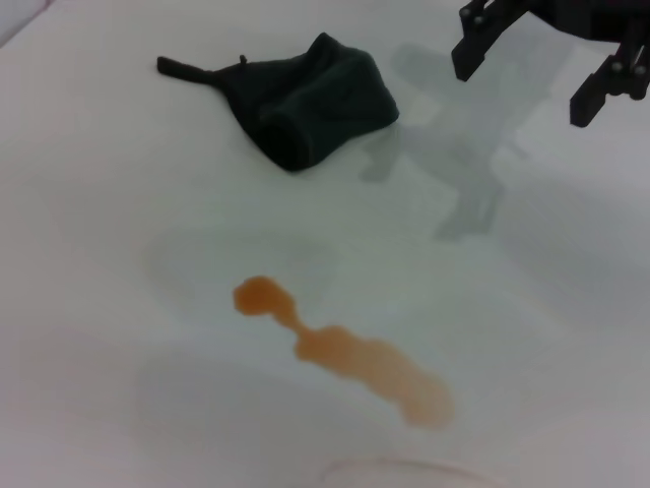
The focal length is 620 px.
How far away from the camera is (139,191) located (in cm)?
37.9

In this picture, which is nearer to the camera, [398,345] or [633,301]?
[398,345]

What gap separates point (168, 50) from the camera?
478 millimetres

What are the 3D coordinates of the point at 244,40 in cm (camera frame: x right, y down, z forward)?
(-6.0, -16.7, 50.1)

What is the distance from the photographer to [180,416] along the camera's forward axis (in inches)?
11.45

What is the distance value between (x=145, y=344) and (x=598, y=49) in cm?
48.9

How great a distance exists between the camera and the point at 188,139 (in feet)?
1.364

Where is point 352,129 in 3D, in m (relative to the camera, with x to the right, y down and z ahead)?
(0.024, -0.083, 0.434)

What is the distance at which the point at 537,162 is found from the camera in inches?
17.87

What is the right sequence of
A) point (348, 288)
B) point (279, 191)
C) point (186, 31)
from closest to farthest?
point (348, 288) → point (279, 191) → point (186, 31)

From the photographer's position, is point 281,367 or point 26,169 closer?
point 281,367

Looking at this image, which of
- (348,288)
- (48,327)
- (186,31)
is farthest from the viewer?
(186,31)

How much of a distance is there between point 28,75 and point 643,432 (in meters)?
0.441

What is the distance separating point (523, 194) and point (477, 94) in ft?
0.374

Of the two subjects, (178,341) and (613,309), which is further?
(613,309)

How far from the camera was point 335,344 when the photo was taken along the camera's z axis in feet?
1.075

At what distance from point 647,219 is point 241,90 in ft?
0.970

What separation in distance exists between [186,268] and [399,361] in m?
0.128

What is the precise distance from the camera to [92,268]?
338 millimetres

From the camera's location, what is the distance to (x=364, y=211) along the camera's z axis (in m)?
0.395

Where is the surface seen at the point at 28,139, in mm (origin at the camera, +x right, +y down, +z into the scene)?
(-182, -68, 394)

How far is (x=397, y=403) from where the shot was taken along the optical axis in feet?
1.019

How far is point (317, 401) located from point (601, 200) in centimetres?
26.1
